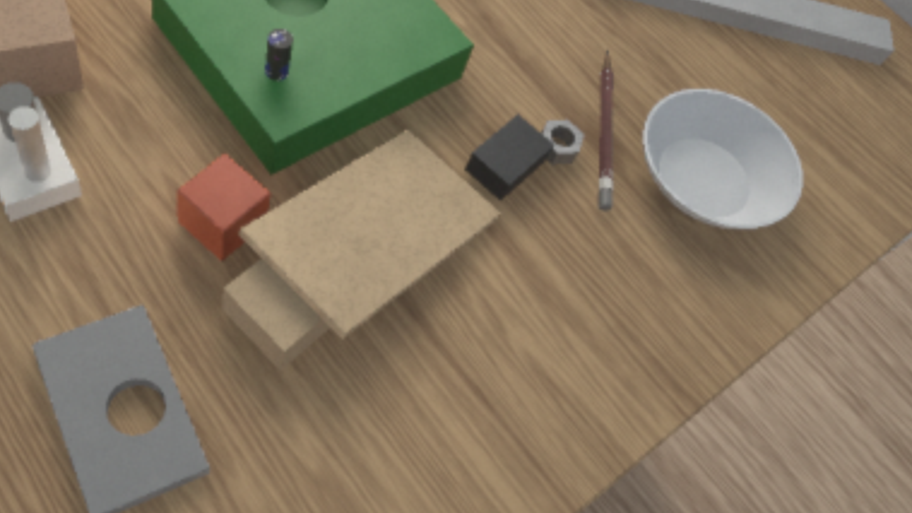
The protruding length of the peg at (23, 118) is 5.1 cm.
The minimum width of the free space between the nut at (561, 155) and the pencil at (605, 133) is 1.4 cm.
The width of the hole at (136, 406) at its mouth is 3.0 cm.
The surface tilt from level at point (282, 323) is 1°.
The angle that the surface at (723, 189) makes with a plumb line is 90°.
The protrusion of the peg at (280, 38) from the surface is 3.1 cm.
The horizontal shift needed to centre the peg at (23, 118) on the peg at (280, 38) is 15.0 cm.
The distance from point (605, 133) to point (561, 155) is 4.1 cm.
